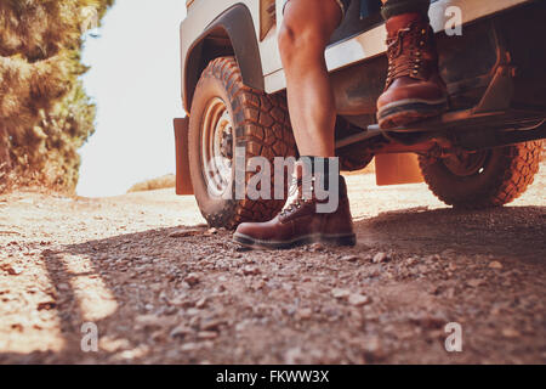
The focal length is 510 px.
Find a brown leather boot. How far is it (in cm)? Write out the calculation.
Pixel: (301, 226)
Edges: (233, 238), (351, 216)
Apparent size = √((351 − 233)² + (238 − 216)²) = 120 px
Real size ≈ 30.8 cm
Depth = focal length × real size / apparent size = 510 × 30.8 / 120 = 130.9 cm
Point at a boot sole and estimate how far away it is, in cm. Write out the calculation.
Pixel: (295, 242)
Edges: (235, 242), (356, 240)
Apparent size = √((356 − 235)² + (242 − 240)²) = 121 px
Real size ≈ 31.1 cm
Depth = focal length × real size / apparent size = 510 × 31.1 / 121 = 131.1 cm
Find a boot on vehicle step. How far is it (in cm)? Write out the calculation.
Pixel: (410, 73)
Edges: (409, 123), (413, 13)
Apparent size = √((413 − 409)² + (123 − 13)²) = 110 px
Real size ≈ 24.2 cm
Depth = focal length × real size / apparent size = 510 × 24.2 / 110 = 112.2 cm
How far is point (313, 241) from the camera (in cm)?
130.6
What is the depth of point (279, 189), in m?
1.690
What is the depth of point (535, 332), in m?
0.809
